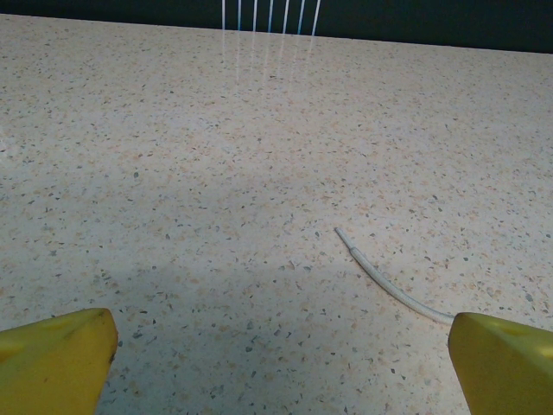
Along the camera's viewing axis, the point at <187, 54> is 34.5 centimetres out.
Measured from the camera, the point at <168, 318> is 16.5 centimetres away.
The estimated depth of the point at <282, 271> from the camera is 19.0 centimetres.
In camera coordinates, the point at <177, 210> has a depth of 21.0 centimetres.
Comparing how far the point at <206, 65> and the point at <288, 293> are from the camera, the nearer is the point at <288, 293>.
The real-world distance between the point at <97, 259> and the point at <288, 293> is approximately 10.5 centimetres.
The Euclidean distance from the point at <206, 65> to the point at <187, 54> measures 3.0 centimetres.
